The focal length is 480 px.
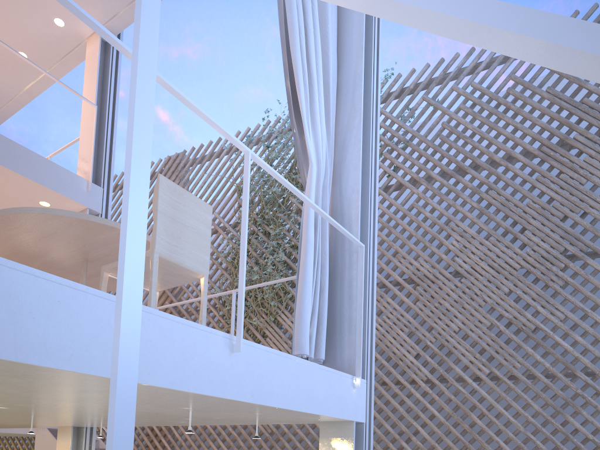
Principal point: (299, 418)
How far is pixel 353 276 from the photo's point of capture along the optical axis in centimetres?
182

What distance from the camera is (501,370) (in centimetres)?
435

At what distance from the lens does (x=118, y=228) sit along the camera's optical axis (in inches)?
53.7

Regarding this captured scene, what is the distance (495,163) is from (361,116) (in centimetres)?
211

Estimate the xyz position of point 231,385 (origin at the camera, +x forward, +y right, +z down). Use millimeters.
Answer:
(1225, -173, -84)

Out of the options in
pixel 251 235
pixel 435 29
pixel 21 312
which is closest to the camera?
pixel 435 29

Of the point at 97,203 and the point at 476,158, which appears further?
the point at 476,158

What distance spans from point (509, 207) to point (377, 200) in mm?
1826

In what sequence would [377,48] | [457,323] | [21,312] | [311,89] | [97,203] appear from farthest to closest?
[457,323]
[97,203]
[377,48]
[311,89]
[21,312]

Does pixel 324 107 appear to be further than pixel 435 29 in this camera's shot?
Yes

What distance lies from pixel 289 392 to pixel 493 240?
259 cm

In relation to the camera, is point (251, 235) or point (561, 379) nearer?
point (561, 379)

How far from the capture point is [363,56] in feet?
6.18

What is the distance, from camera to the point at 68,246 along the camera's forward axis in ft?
4.90

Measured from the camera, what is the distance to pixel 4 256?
1592mm

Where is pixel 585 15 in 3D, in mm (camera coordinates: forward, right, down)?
(3227, 1912, -2699)

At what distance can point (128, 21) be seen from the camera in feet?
9.74

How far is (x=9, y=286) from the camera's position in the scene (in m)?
0.79

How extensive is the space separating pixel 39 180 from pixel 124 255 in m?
2.95

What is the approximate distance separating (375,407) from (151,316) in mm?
4154

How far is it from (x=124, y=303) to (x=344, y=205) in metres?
1.73

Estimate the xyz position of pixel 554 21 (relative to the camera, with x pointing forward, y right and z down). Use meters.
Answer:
(0.19, 0.10, -0.16)

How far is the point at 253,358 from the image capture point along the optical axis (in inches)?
51.1
